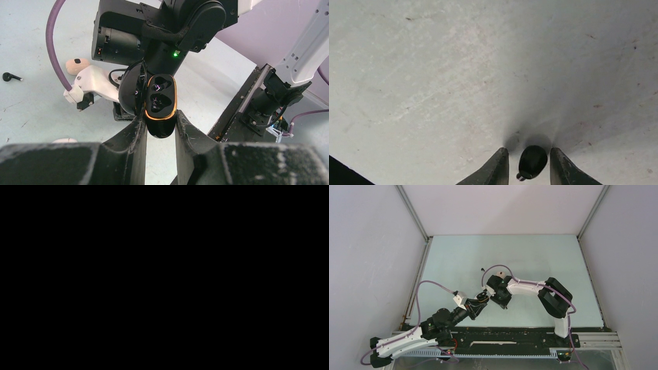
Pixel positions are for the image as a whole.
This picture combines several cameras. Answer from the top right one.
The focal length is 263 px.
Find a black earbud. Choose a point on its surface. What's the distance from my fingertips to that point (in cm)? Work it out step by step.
Where the fingertips would meet: pixel (527, 152), depth ~ 14.9 cm
Black earbud: pixel (531, 161), depth ~ 14.3 cm
Ahead = object depth - fingertip depth = 14.3 - 14.9 = -0.6 cm
Right of the fingertips ~ 0.2 cm
Down from the fingertips ~ 0.4 cm
Straight-line distance = sqrt(ahead**2 + right**2 + down**2) = sqrt((-0.6)**2 + 0.2**2 + 0.4**2) = 0.7 cm
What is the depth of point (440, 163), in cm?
16.2
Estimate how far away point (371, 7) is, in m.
0.10
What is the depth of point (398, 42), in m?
0.11
